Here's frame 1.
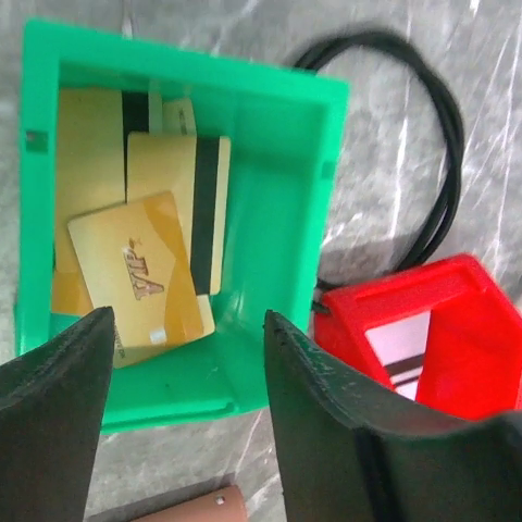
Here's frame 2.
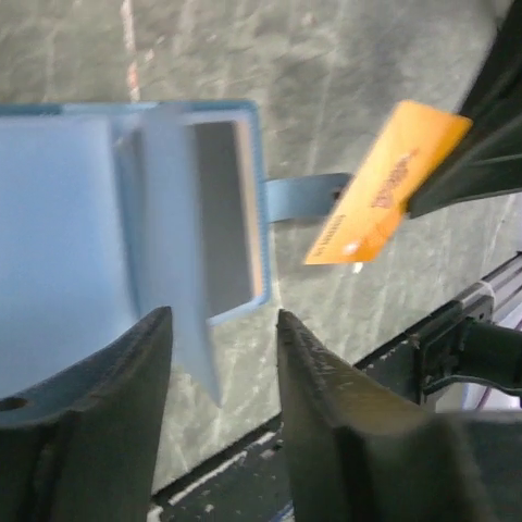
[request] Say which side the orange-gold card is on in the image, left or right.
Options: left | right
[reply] right
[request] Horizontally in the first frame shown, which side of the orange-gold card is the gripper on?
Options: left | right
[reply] right
